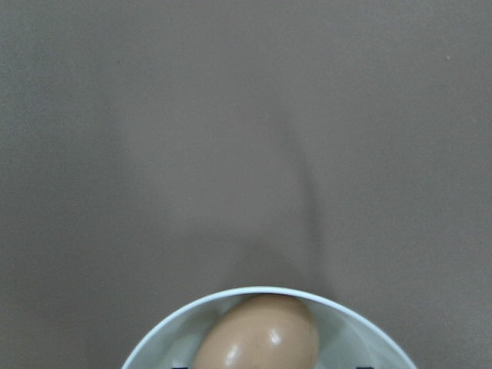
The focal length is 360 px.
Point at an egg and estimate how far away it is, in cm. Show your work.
Location: (269, 332)
Edges: (210, 331), (317, 331)
Apparent span = 317 - 210 = 107 px
True span ~ 4.4 cm
Depth = focal length * true span / apparent span = 360 * 4.4 / 107 = 14.8 cm
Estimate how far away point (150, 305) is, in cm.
17.7
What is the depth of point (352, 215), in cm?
17.0
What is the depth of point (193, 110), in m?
0.180
